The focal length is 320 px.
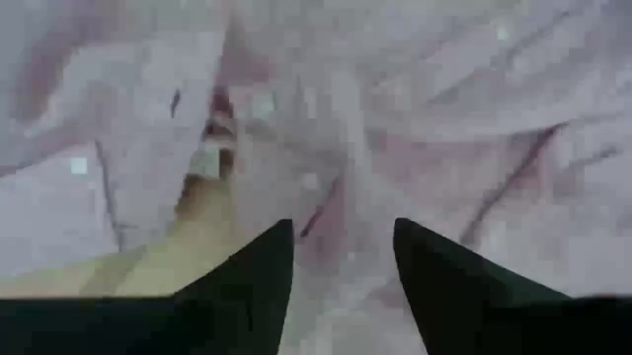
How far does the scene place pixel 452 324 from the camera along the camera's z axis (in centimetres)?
7.1

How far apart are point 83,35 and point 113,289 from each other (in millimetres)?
169

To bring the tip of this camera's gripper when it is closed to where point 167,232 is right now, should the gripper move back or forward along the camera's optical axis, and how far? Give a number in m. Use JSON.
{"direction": "forward", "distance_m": 0.113}

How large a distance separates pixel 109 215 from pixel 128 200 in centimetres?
1.5

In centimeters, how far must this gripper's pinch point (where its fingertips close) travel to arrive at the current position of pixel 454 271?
4.5

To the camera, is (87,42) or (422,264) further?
(87,42)

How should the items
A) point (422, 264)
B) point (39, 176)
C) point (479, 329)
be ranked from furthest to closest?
point (39, 176), point (422, 264), point (479, 329)

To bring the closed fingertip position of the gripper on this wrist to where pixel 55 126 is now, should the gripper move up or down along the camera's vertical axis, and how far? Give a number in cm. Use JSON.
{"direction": "up", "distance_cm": 5.2}

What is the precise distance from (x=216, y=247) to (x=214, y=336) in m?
0.198

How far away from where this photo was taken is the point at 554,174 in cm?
24.8

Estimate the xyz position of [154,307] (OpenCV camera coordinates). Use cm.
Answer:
(-1.8, 1.4, 3.4)

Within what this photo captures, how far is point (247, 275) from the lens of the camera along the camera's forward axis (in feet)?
0.214

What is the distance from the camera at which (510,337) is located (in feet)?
0.175

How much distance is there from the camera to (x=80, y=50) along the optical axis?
0.199m

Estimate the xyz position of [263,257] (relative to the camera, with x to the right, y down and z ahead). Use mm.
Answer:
(-13, 18, 74)

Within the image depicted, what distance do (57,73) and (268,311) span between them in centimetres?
22.0

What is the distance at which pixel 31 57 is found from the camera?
0.640 ft

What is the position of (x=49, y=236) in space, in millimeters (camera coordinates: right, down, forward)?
(-167, 35, 197)

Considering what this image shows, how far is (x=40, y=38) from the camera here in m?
0.196

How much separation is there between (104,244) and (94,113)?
0.083m

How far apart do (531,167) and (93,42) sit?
1.064 feet

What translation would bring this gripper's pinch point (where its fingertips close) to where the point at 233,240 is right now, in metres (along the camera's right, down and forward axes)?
(-0.071, 0.024, 0.121)

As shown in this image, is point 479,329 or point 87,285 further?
point 87,285

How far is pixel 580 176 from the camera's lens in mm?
247

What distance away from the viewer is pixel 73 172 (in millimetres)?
194

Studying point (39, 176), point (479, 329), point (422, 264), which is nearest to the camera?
point (479, 329)
